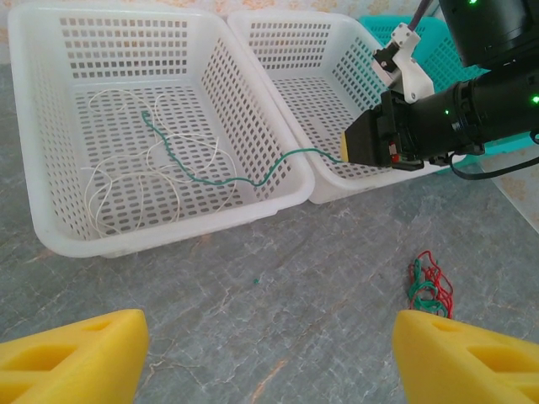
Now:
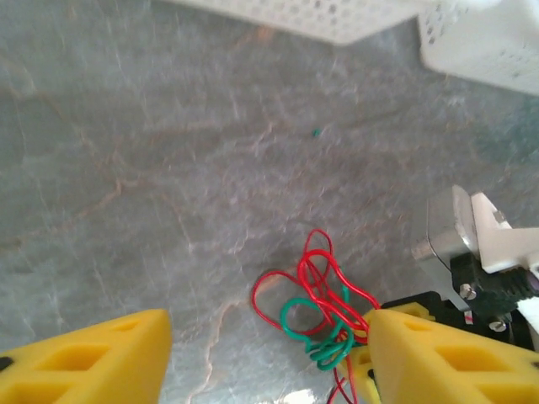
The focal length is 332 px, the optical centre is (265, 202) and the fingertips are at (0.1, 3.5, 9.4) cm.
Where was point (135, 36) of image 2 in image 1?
[135, 277]
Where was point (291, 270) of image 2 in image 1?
[270, 376]
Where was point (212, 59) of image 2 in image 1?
[181, 268]
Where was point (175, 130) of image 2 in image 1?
[173, 320]
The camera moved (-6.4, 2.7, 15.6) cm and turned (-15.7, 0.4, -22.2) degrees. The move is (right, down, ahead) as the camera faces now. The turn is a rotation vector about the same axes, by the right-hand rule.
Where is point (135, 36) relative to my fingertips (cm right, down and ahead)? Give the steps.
Same point in image 1: (135, 277)
Lens distortion: small
With the camera's turn undone = (135, 277) rotated by (15.7, -0.4, 22.2) degrees = (132, 132)
Parallax in y = 132 - 36 = 96 px
Pixels from centre = 132 - 202 = -70 px
Depth = (focal length · move down - pixels from centre · move ahead) / parallax = (332 · 2.7 - (-70) · 15.6) / 96 = (896.4 - (-1092)) / 96 = 1988.4 / 96 = 20.7 cm
Right of the camera ≈ -8.2 cm
Down from the camera ≈ -10.5 cm
Offset = (right, down, depth) - fingertips = (-8.2, -10.5, 20.7) - (0.1, 3.5, 9.4) = (-8.3, -14.0, 11.3) cm
If I closed now, would that point be between the fingertips? no
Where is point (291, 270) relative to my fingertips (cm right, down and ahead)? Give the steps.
Same point in image 1: (270, 376)
Lens distortion: small
With the camera's turn undone = (270, 376) rotated by (15.7, -0.4, 22.2) degrees = (224, 264)
Parallax in x = 224 - 291 = -67 px
Pixels from centre = 224 - 265 = -41 px
Depth = (focal length · move right - pixels from centre · move ahead) / parallax = (332 · (-6.4) - (-41) · 15.6) / (-67) = (-2124.8 - (-639.6)) / (-67) = -1485.2 / (-67) = 22.2 cm
Right of the camera = (x - centre x) · depth / focal length = (291 - 265) · 22.2 / 332 = 1.7 cm
Down from the camera = (y - centre y) · depth / focal length = (270 - 202) · 22.2 / 332 = 4.5 cm
Offset = (right, down, depth) - fingertips = (1.7, 4.5, 22.2) - (0.1, 3.5, 9.4) = (1.6, 1.0, 12.8) cm
If I closed now, would that point be between the fingertips? no
